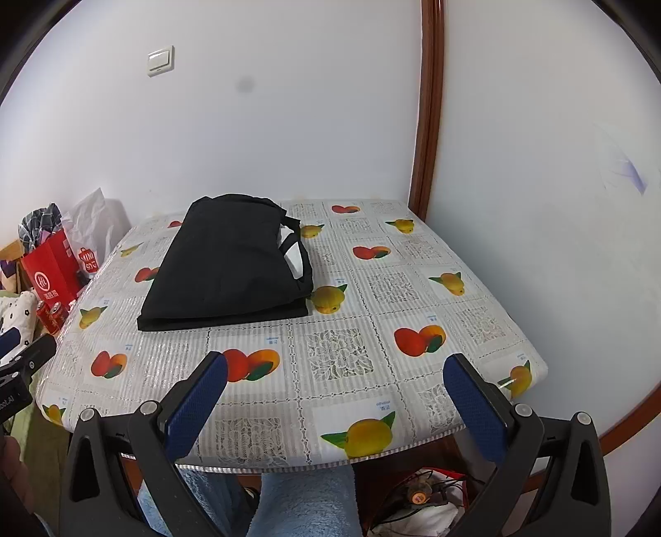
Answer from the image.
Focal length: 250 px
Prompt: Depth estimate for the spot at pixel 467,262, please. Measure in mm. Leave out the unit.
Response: 619

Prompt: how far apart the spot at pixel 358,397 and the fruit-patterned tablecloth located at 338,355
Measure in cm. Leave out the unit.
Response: 6.8

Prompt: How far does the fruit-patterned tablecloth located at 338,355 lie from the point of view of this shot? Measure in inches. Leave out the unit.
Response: 13.4

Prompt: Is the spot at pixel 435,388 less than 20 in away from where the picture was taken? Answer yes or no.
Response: yes

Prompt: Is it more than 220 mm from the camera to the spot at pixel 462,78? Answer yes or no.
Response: yes

